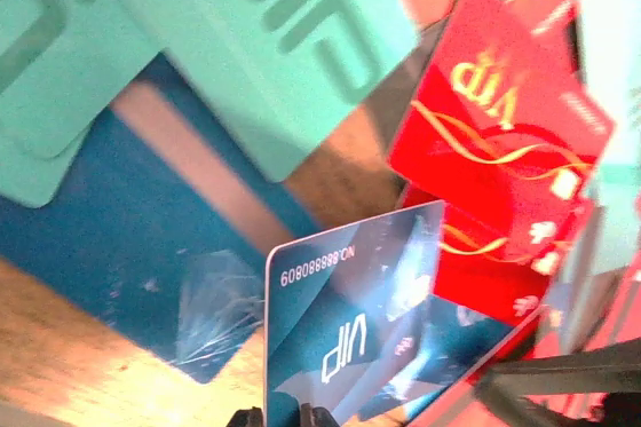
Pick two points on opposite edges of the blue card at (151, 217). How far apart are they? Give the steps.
Real size ≈ 5.1 cm
Opposite edges: (66, 297), (232, 143)
Apparent size = √((232 - 66)² + (297 - 143)²) = 226 px
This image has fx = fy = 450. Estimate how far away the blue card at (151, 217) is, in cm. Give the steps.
Depth = focal length · real size / apparent size = 450 · 5.1 / 226 = 10.2 cm
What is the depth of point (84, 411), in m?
0.109
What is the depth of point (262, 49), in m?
0.098
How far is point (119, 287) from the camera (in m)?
0.103
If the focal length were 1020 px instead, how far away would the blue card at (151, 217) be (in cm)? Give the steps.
Depth = focal length · real size / apparent size = 1020 · 5.1 / 226 = 23.0 cm
